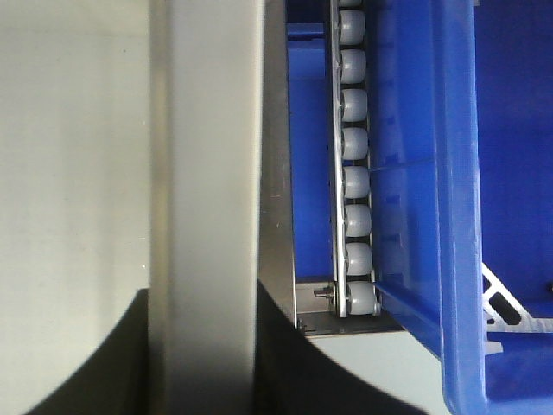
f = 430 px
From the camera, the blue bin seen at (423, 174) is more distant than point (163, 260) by 18 centimeters.
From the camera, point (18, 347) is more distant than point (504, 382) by 6 centimeters.
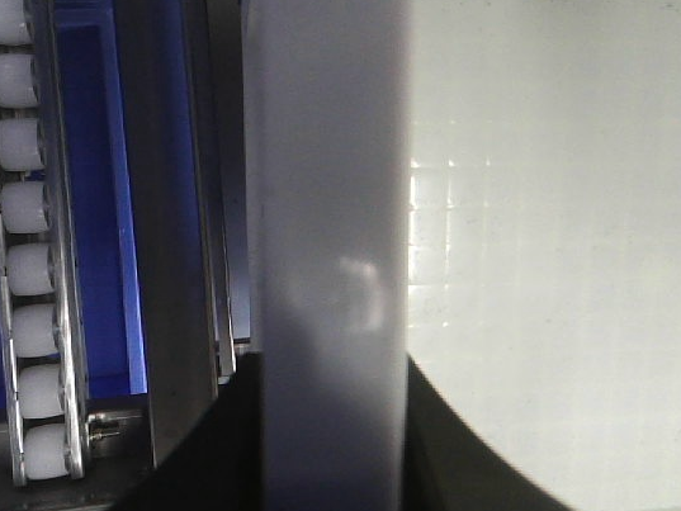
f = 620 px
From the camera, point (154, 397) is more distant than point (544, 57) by 5 centimeters.
